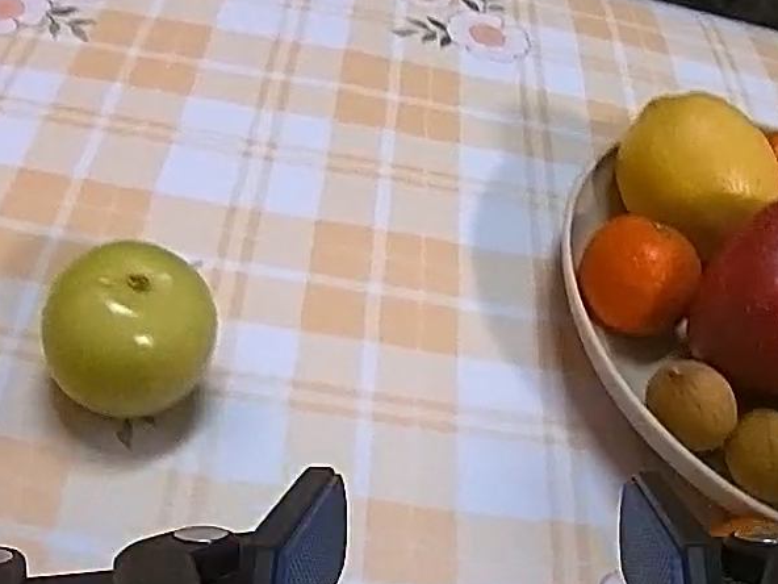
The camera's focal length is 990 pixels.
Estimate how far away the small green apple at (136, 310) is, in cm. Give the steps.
Real size ≈ 4.7 cm
Edges: (92, 414), (163, 248)
Apparent size = √((163 - 92)² + (414 - 248)²) = 181 px
Depth = focal length × real size / apparent size = 990 × 4.7 / 181 = 25.7 cm
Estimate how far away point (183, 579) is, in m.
0.095
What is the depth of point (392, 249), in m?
0.328
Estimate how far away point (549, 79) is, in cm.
42.5
